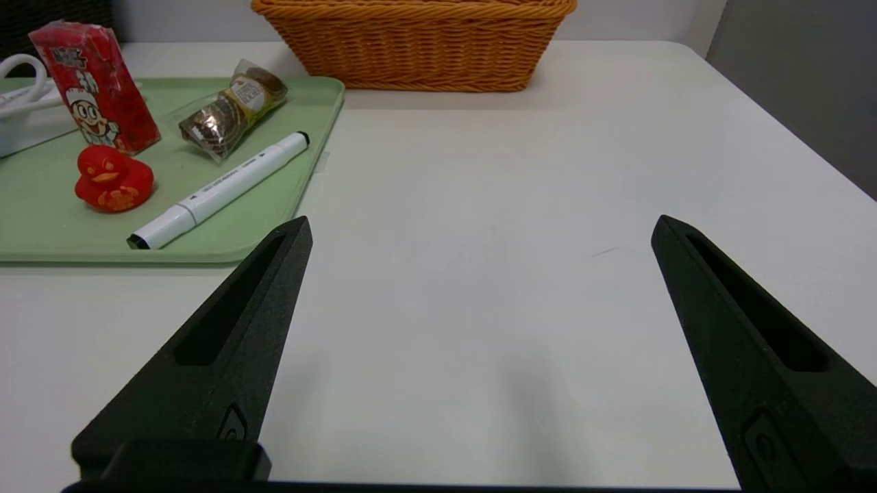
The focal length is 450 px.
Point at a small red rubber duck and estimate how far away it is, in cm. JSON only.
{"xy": [114, 185], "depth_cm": 28.5}
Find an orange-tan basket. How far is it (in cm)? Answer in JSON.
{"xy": [415, 45], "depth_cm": 40.6}
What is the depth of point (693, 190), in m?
0.313
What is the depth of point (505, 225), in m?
0.284
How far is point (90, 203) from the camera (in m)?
0.287
